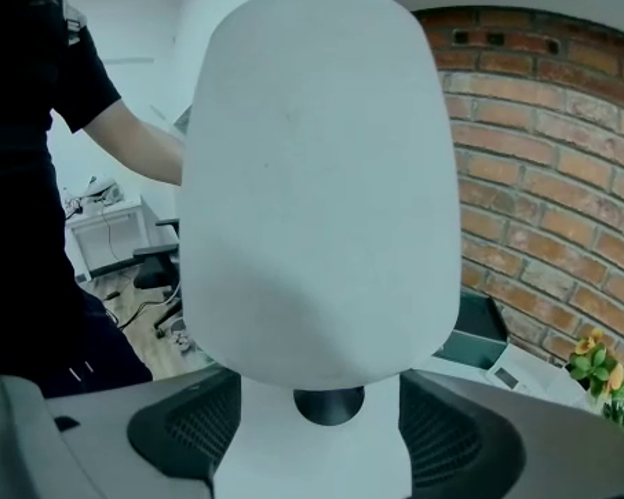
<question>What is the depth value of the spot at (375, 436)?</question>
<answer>20.2cm.</answer>
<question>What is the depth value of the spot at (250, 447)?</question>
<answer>18.7cm.</answer>
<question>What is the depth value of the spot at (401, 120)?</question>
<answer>5.3cm.</answer>
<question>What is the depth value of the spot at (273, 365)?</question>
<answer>6.0cm.</answer>
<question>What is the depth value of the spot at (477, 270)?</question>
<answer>39.7cm.</answer>
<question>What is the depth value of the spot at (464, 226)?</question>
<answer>40.2cm.</answer>
